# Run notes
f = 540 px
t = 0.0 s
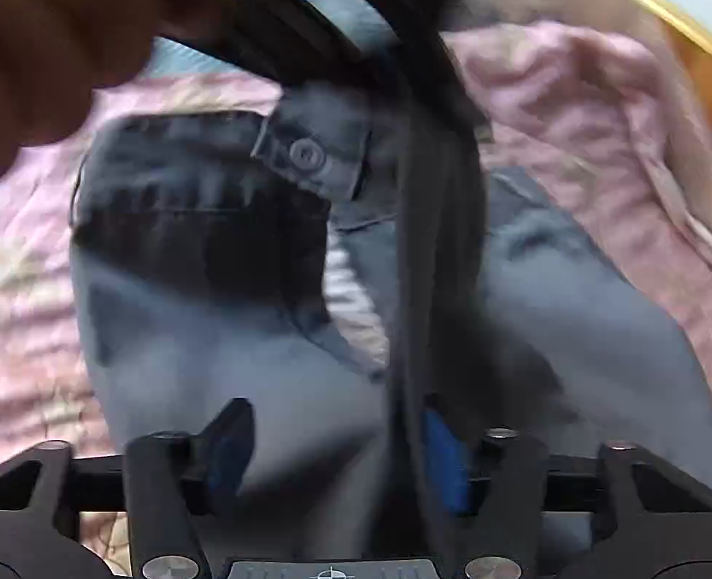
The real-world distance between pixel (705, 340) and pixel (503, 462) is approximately 347 mm.
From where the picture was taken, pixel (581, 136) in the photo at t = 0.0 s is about 515 mm away.
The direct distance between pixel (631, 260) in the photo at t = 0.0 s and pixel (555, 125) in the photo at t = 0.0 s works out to 192 mm.
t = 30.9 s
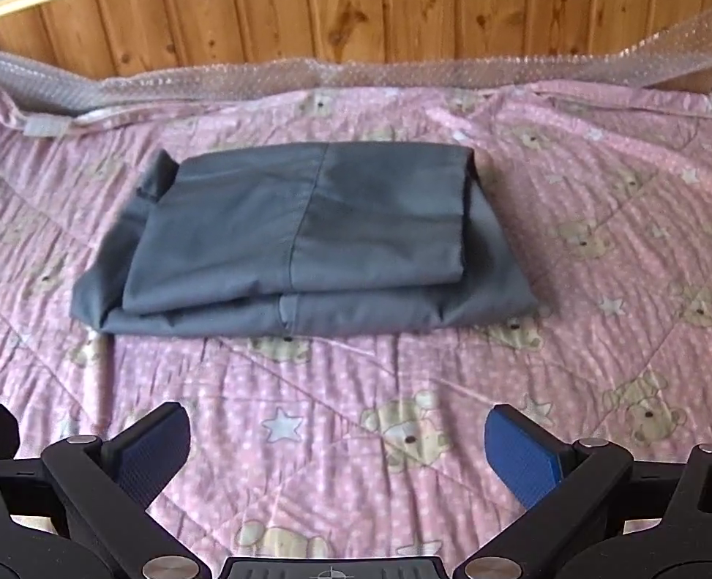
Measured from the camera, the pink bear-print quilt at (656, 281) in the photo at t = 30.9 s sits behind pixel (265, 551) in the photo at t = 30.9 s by 139 mm.
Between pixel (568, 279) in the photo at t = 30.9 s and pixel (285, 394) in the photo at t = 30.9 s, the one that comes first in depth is pixel (285, 394) in the photo at t = 30.9 s.
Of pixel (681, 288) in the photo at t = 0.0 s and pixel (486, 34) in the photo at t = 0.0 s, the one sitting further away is pixel (486, 34) in the photo at t = 0.0 s.
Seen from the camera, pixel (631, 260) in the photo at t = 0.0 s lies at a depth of 392 mm.
